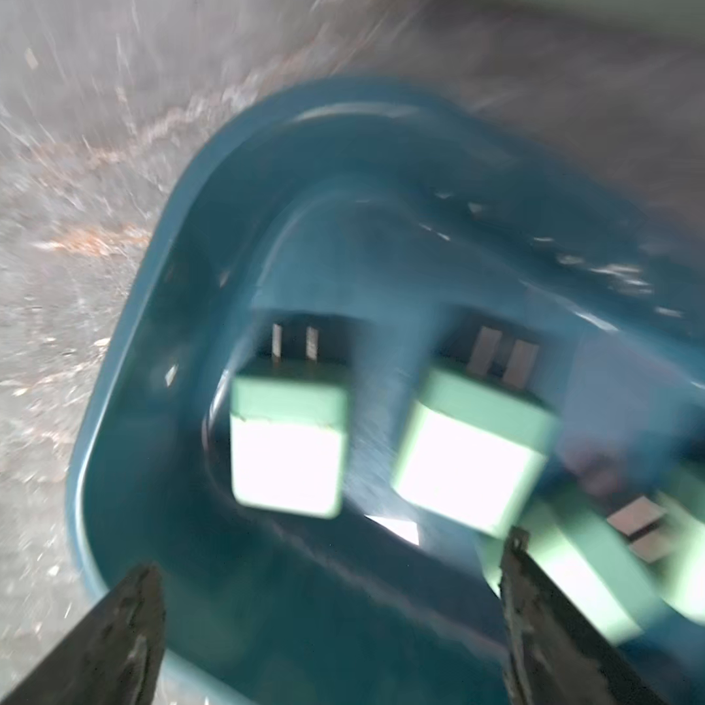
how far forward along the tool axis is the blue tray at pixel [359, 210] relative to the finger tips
10.5 cm
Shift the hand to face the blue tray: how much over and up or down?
right by 1.0 cm, up by 6.0 cm
